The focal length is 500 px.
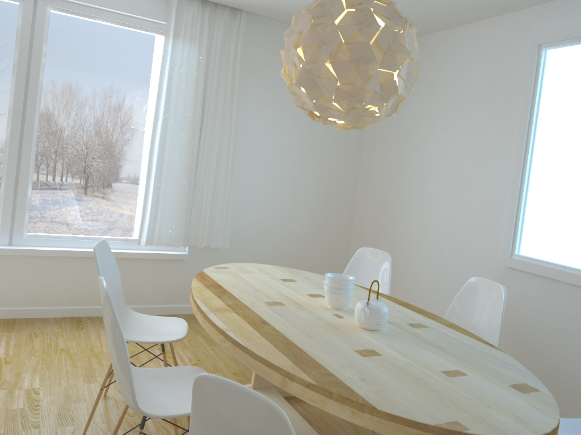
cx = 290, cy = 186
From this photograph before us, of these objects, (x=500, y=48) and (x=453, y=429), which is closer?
(x=453, y=429)

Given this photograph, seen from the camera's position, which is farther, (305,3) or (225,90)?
(225,90)

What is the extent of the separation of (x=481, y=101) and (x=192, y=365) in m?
2.84

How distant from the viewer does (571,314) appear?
3.04 metres

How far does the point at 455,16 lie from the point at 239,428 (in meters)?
3.60

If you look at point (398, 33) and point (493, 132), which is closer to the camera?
point (398, 33)

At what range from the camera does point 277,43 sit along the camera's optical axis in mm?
4622

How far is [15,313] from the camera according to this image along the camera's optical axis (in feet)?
12.5

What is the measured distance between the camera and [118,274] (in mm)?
2741

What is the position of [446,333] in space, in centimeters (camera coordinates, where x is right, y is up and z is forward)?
(70, -67, 226)

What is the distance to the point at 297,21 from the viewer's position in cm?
220

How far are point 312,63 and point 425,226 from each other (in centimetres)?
255

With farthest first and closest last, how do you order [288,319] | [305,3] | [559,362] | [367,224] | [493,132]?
[367,224], [305,3], [493,132], [559,362], [288,319]

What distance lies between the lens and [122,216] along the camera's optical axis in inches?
166

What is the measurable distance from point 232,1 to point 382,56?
249 centimetres

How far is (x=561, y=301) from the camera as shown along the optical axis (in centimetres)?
310

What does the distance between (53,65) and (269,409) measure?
365 cm

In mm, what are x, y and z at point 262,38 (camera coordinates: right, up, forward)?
(-255, 1335, 4551)

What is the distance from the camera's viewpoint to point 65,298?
398 centimetres

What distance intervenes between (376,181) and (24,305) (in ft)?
10.5

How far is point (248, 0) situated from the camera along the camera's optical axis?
13.4ft

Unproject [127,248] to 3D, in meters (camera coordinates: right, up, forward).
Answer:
(-1.37, -0.53, 4.23)

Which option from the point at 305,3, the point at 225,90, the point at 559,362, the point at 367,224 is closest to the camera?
the point at 559,362
